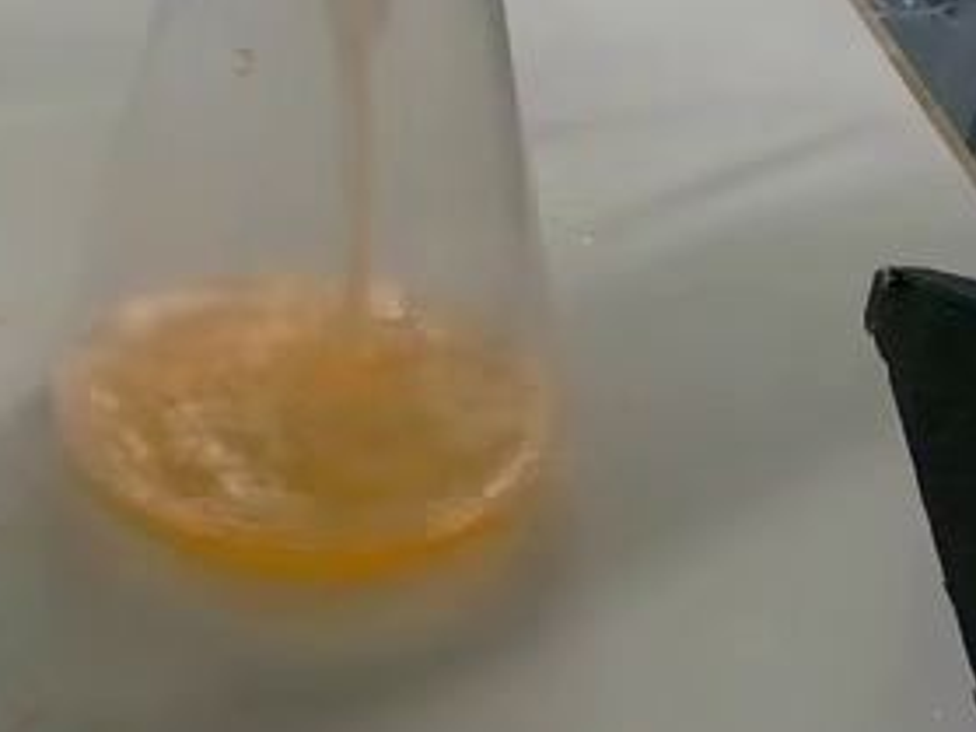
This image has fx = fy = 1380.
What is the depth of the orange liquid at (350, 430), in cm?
23.6
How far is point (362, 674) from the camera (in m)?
0.20
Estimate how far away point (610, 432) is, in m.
0.25
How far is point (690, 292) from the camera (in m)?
0.30
